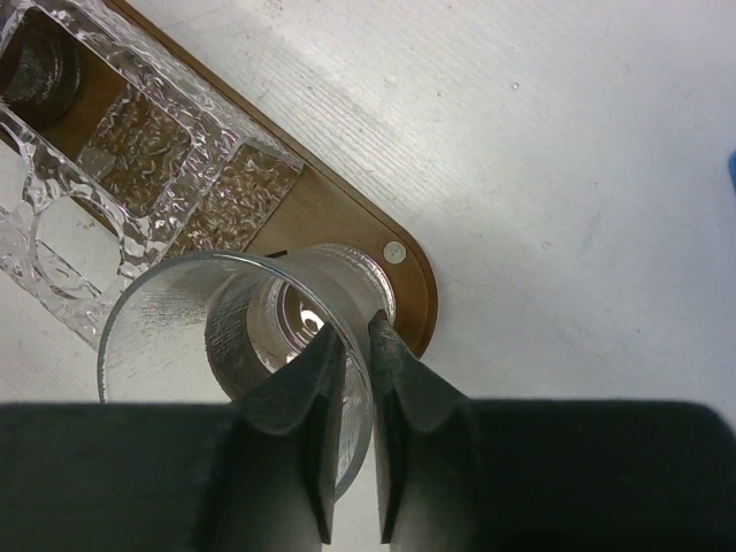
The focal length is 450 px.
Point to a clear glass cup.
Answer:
(184, 334)

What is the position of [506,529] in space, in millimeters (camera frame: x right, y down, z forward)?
(9, 16, 29)

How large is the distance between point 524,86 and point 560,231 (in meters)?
0.078

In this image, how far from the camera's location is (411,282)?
22.6cm

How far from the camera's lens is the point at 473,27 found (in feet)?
0.769

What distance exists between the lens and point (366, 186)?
0.250 m

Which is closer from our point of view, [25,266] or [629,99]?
[25,266]

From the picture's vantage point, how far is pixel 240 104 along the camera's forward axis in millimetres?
225

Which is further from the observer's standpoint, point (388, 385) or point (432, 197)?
point (432, 197)

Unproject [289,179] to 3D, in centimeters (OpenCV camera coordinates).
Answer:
(-3.8, -4.7, 22.7)

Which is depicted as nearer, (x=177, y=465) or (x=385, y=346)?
(x=177, y=465)

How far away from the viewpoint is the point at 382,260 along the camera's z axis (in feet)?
0.743

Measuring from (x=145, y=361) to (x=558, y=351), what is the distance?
0.204 m

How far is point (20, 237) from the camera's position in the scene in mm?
162

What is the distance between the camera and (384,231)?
22.4cm

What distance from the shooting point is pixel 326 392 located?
3.50 inches

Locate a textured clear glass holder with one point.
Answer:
[92,150]

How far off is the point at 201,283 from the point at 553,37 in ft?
0.693

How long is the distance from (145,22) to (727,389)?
360mm
